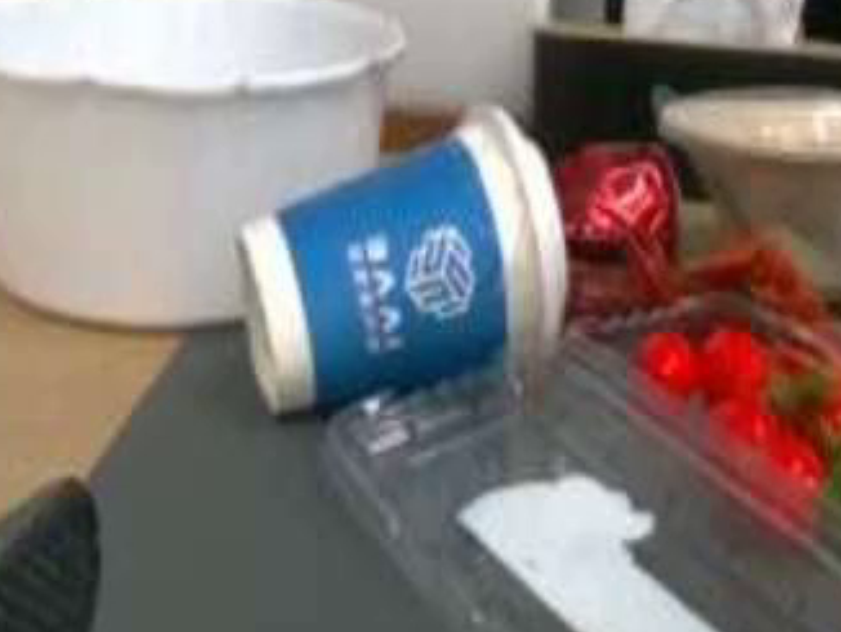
distance from camera to the blue cup: 46.9 cm
the blue cup size along longest axis: 12.0 cm
